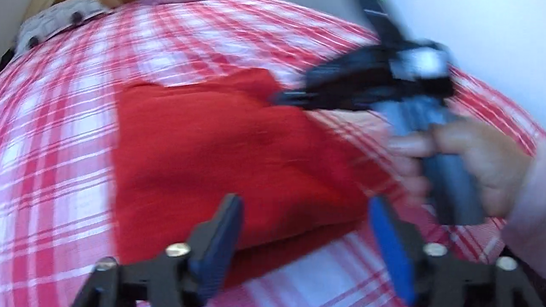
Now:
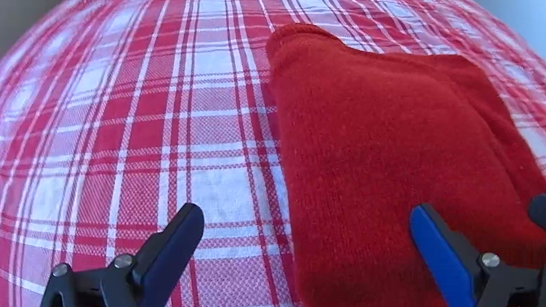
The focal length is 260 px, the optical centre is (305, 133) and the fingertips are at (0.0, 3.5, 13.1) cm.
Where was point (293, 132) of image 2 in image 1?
[121, 158]
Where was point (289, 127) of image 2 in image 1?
[119, 155]
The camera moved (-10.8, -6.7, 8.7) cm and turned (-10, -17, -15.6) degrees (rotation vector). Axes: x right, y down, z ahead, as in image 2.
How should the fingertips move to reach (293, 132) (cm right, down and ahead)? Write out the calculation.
Same point in image 1: (121, 158)
Lens distortion: too large to triangulate
Estimated depth ≈ 17.8 cm
Right of the camera = (x − centre x) × depth / focal length = (293 − 305) × 17.8 / 260 = -0.8 cm
Down from the camera = (y − centre y) × depth / focal length = (132 − 133) × 17.8 / 260 = -0.1 cm
From the fingertips = (right, down, depth) − fingertips = (-0.8, -0.1, 17.8) − (0.0, 3.5, 13.1) = (-0.8, -3.6, 4.7) cm
If I closed now, would that point be between the fingertips? no
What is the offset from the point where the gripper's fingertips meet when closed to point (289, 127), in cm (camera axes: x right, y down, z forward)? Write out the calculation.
Same point in image 1: (119, 155)
Lens distortion: too large to triangulate
Estimated depth ≈ 18.3 cm
Right of the camera = (x − centre x) × depth / focal length = (289 − 305) × 18.3 / 260 = -1.1 cm
Down from the camera = (y − centre y) × depth / focal length = (127 − 133) × 18.3 / 260 = -0.4 cm
From the fingertips = (right, down, depth) − fingertips = (-1.1, -0.4, 18.3) − (0.0, 3.5, 13.1) = (-1.1, -3.9, 5.2) cm
If I closed now, would that point be between the fingertips? no
